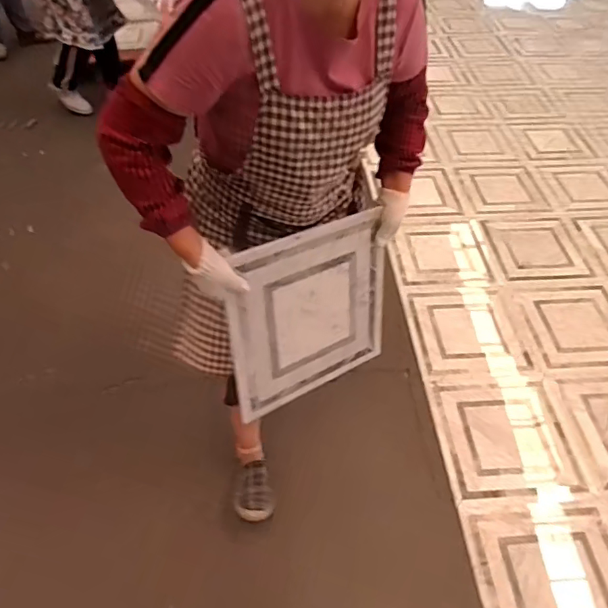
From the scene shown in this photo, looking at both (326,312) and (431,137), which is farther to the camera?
(431,137)

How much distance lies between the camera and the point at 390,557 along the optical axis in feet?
4.143

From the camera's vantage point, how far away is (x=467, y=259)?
2111mm

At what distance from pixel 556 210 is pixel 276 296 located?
174.8cm

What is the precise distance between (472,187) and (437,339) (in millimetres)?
969

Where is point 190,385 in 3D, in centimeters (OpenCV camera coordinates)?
(-53.5, 38.3, 239.1)

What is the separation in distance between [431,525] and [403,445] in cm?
22.4

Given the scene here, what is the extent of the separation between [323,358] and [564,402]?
2.962 ft

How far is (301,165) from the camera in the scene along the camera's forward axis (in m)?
0.876

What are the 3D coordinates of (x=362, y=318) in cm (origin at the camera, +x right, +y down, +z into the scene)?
(14.2, 3.4, 122.0)

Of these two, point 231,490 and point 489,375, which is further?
point 489,375

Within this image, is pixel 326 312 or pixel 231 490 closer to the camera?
pixel 326 312

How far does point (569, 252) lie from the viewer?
2.082 meters

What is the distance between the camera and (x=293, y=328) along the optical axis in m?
1.106

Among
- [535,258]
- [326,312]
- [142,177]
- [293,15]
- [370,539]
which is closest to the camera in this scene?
[293,15]

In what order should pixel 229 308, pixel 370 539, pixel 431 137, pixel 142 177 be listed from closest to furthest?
pixel 142 177
pixel 229 308
pixel 370 539
pixel 431 137

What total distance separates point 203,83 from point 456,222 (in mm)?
1712

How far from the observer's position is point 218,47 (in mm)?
710

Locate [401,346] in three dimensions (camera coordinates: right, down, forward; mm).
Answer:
(335, 145, 1738)

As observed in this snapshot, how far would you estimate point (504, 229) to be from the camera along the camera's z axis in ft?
7.232

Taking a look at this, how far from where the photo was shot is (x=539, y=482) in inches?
59.09

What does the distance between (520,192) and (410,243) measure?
674mm

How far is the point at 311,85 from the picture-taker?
0.791m
